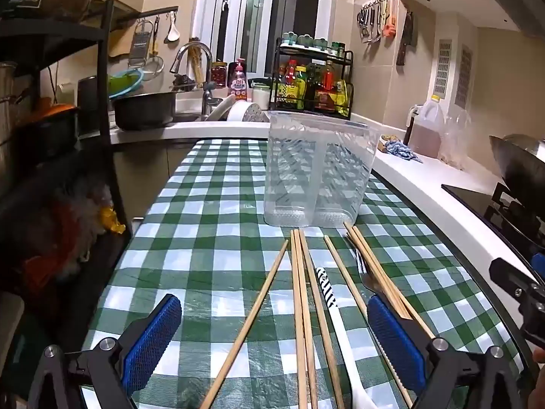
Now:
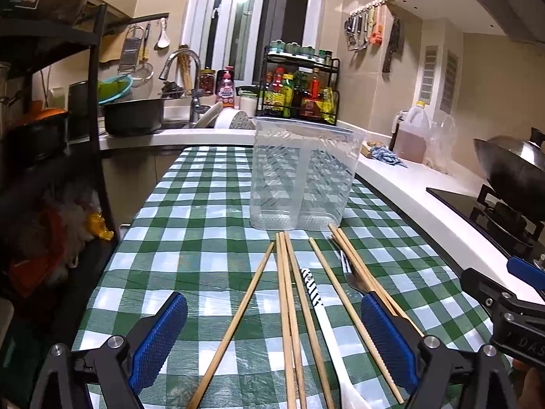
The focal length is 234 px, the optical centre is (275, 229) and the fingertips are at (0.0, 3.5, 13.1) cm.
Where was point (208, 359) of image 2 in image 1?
[220, 361]
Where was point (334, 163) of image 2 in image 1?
[349, 157]
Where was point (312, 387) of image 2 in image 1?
[323, 390]
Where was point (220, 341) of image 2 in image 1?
[233, 343]
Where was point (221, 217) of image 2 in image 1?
[235, 213]
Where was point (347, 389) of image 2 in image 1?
[358, 394]
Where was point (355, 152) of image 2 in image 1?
[372, 147]
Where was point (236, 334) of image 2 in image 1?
[249, 336]
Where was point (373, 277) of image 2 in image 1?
[388, 278]
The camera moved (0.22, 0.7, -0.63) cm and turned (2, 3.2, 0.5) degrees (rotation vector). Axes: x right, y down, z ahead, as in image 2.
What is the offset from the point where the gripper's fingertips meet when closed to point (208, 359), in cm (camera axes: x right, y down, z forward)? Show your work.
In image 1: (220, 361)
Lens distortion: large, but it mostly cancels out here
Without the rotation = (220, 361) rotated by (-2, -3.2, -0.5) degrees = (206, 375)
Parallax in y = 375 - 359 = 16 px
Pixels from centre = 375 - 229 = 146 px
Depth = (focal length × move down - pixels from centre × move ahead) / parallax = (234 × 0.7 - 146 × (-0.63)) / 16 = (163.8 - (-91.98)) / 16 = 255.78 / 16 = 16.0 cm
Right of the camera ≈ -5.4 cm
Down from the camera ≈ 10.4 cm
From the fingertips = (right, down, depth) - fingertips = (-5.4, 10.4, 16.0) - (0.0, 3.5, 13.1) = (-5.4, 6.9, 2.9) cm
Between the fingers? no
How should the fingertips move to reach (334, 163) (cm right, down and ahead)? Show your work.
In image 1: (349, 157)
Lens distortion: small
Without the rotation = (349, 157) rotated by (-2, -3.2, -0.5) degrees = (334, 166)
Parallax in y = 166 - 163 = 3 px, too small to triangulate
Depth by eye ≈ 30.1 cm
Right of the camera ≈ 8.0 cm
Down from the camera ≈ -8.9 cm
From the fingertips = (right, down, depth) - fingertips = (8.0, -8.9, 30.1) - (0.0, 3.5, 13.1) = (8.0, -12.4, 17.0) cm
Between the fingers? no
